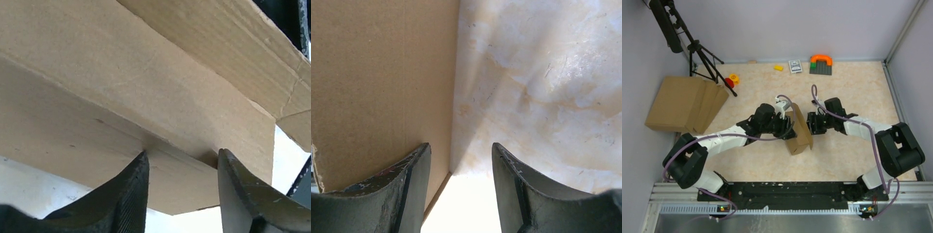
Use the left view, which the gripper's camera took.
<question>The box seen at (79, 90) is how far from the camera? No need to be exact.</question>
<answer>11 cm</answer>
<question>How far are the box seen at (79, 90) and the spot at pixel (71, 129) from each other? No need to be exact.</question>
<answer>3 cm</answer>
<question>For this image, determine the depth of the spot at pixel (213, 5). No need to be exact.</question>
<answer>12 cm</answer>
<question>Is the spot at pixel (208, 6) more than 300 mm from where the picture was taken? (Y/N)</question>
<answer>N</answer>
